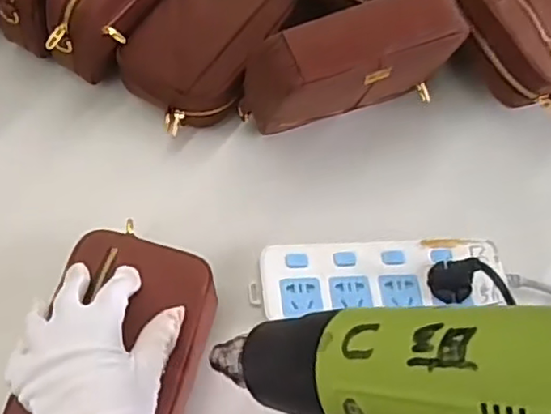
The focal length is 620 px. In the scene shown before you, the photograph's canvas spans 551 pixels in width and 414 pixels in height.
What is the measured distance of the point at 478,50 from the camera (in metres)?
0.609

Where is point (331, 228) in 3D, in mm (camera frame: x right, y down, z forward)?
(49, 19, 617)

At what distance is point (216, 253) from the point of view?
58.2 centimetres

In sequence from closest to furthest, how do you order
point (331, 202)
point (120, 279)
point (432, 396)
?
point (432, 396), point (120, 279), point (331, 202)

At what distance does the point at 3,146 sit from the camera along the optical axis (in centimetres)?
58.7

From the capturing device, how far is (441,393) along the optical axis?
0.930 feet

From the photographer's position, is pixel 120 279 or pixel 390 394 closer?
pixel 390 394

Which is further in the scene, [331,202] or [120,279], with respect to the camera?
[331,202]

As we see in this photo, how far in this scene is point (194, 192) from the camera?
602 mm

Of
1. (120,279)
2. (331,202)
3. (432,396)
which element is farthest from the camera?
(331,202)

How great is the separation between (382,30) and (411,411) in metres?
0.337

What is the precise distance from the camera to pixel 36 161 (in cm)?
58.6

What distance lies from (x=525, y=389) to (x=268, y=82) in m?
0.349

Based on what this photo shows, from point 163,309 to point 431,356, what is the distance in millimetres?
239

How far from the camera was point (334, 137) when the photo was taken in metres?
0.655

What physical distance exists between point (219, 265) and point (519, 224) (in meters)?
0.276

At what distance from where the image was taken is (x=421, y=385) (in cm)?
29.0

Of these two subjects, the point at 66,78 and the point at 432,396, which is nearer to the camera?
the point at 432,396

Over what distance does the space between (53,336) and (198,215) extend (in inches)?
7.96

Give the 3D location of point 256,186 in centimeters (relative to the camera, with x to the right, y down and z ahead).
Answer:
(-2.2, -2.1, 61.4)

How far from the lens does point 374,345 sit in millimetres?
316

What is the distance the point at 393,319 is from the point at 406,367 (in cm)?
2.7

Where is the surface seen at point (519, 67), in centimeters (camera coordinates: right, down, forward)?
(21.4, -12.8, 60.1)
